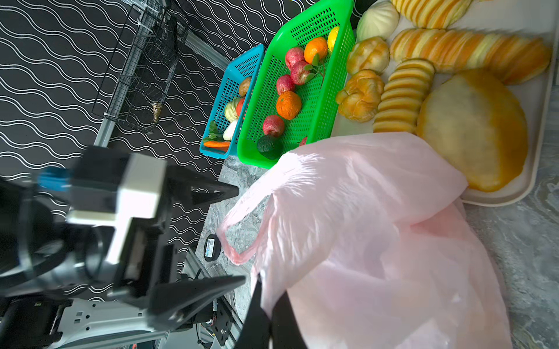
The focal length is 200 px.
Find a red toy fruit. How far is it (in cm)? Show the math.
Pixel: (272, 126)
Edges: (263, 123), (284, 128)
Span in pixels = √((284 - 263)² + (128 - 123)²) = 22 px
Physical span ≈ 6.0 cm
Depth = focal length · physical span / span in pixels = 200 · 6.0 / 22 = 54.5 cm
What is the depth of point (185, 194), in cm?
23.6
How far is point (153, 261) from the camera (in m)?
0.186
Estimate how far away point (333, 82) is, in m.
0.372
